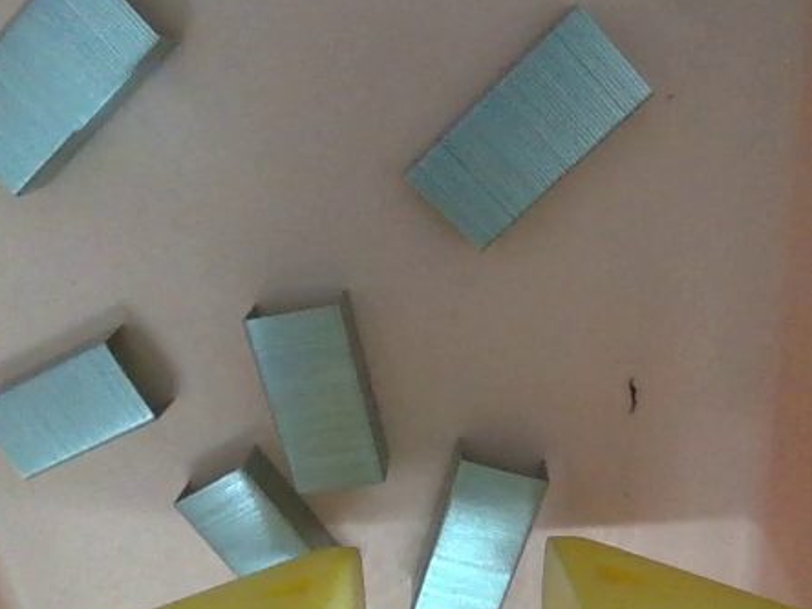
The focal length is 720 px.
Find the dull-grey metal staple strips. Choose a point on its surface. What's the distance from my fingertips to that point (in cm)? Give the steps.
Where the fingertips would meet: at (454, 576), depth ≈ 9.3 cm
Dull-grey metal staple strips: at (531, 127), depth ≈ 7.7 cm
Ahead = object depth − fingertip depth = 7.7 − 9.3 = -1.6 cm
Right of the fingertips ≈ 0.8 cm
Down from the fingertips ≈ -5.5 cm
Distance = √(ahead² + right² + down²) = √((-1.6)² + 0.8² + (-5.5)²) = 5.8 cm
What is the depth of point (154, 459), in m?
0.099
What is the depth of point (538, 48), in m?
0.074
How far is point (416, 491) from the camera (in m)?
0.100
